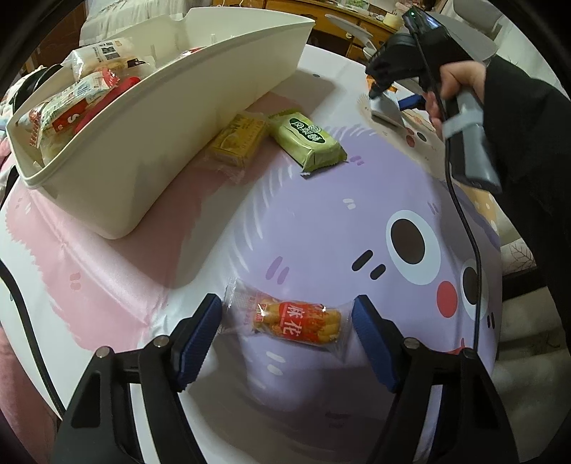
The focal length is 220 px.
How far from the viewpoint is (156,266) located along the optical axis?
0.403 ft

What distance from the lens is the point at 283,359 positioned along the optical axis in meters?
0.12

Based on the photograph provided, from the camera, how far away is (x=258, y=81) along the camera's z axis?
0.542 ft

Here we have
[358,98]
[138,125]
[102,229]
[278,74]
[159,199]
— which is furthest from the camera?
[358,98]

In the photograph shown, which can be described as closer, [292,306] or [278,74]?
[292,306]

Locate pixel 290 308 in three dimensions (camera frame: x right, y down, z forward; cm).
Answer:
(0.3, 3.7, 12.0)

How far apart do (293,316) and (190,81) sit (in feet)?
0.48

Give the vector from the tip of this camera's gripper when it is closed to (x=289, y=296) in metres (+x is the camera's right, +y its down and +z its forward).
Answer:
(0.003, -0.002, 0.001)

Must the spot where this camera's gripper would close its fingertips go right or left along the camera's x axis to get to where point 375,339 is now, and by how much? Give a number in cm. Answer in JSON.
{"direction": "right", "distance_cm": 4.1}

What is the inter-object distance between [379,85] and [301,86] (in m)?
0.10

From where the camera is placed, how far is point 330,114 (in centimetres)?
20.8

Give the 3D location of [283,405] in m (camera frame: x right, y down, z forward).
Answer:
(0.000, 0.099, 0.106)

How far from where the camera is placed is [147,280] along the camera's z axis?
11.9cm

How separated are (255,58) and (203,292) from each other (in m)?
0.18

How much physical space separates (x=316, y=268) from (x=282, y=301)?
0.102 feet

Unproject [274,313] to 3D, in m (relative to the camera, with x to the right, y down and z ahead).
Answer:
(-0.005, 0.040, 0.119)

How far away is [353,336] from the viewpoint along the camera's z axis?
0.423ft

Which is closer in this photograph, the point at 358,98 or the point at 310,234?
the point at 310,234

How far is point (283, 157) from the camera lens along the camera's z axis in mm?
170

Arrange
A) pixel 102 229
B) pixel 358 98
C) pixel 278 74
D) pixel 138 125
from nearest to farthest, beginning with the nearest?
1. pixel 138 125
2. pixel 102 229
3. pixel 278 74
4. pixel 358 98

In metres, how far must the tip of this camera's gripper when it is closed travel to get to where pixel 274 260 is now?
0.03

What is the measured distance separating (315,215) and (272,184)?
3.9 centimetres

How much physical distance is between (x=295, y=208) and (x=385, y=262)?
0.257 ft

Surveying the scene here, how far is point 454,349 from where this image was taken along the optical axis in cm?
13.5

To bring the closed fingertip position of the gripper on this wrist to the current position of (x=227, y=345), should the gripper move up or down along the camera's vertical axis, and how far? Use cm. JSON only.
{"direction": "down", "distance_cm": 2.5}

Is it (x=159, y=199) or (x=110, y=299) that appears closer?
(x=110, y=299)

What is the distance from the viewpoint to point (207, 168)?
154 millimetres
